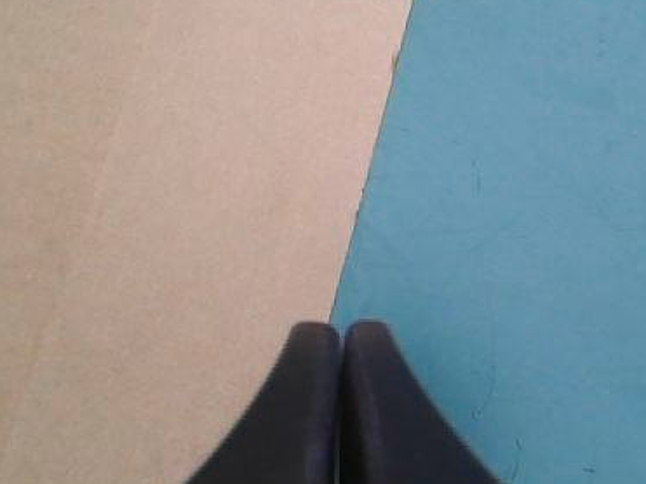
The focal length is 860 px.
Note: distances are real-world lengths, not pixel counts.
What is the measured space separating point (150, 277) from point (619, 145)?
0.184m

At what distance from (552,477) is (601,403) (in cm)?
3.1

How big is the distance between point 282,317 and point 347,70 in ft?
0.326

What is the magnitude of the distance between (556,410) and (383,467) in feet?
0.806

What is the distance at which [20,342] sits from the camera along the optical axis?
0.328 m

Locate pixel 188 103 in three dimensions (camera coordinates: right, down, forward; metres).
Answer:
(-0.053, -0.055, 0.337)

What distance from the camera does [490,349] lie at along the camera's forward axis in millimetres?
319

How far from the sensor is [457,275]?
323 mm

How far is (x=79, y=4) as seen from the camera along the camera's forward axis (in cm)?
34.5

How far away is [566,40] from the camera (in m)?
0.331

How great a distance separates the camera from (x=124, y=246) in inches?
13.02

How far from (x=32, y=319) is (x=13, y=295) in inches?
0.48

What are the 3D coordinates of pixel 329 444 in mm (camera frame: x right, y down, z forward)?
(1, 22, 96)

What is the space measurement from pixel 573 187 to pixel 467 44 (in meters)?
0.069

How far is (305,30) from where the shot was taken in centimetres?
33.8

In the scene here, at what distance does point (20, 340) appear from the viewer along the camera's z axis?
0.328m

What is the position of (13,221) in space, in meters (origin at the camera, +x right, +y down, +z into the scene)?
(-0.119, -0.008, 0.335)

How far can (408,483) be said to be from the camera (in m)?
0.081
